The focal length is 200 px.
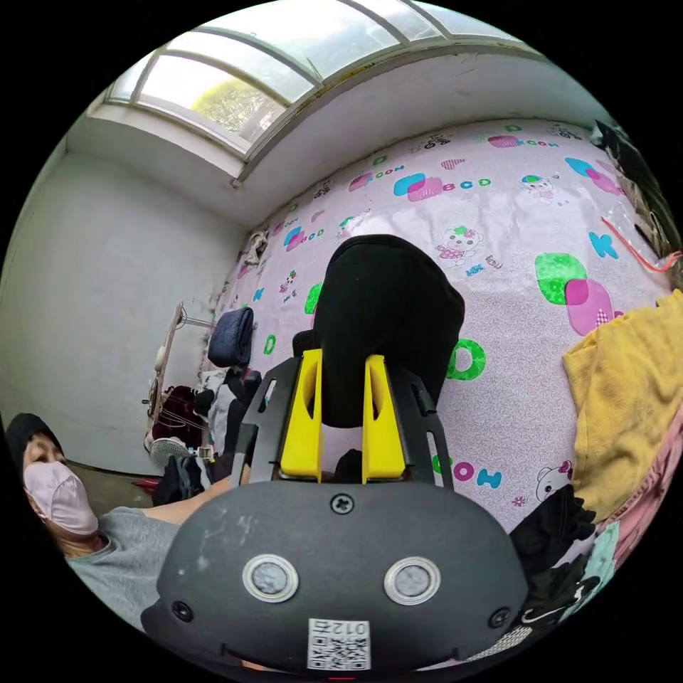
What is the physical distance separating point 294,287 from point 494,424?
1781 mm

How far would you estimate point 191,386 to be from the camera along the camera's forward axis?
296.1 cm

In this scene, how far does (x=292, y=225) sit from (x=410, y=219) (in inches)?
72.63

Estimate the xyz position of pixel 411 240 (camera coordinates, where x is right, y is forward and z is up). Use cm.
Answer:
(38.6, 100.4, 61.6)

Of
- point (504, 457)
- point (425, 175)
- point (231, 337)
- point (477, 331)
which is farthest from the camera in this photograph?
point (231, 337)

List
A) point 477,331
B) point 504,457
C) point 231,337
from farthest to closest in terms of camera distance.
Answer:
1. point 231,337
2. point 477,331
3. point 504,457

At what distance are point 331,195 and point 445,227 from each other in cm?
168.6

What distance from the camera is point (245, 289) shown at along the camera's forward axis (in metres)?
2.648

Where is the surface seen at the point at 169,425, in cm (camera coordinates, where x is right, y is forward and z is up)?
(-233.4, 196.8, -103.2)

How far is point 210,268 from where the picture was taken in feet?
10.515

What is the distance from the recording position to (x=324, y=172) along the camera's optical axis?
223.5cm

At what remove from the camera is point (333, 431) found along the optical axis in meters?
1.091

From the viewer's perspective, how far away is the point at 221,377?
209.4cm

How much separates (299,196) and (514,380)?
3608 millimetres

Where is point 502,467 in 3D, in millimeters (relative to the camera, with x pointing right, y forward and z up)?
(626, 553, -468)

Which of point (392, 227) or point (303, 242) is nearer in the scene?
point (392, 227)

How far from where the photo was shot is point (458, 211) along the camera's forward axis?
957 millimetres

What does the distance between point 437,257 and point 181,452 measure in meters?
3.012

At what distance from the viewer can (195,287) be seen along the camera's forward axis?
303.2 cm

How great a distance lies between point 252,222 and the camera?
133.48 inches

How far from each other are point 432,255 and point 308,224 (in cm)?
168.3

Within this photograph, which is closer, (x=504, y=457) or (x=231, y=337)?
(x=504, y=457)

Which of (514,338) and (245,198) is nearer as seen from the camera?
(514,338)
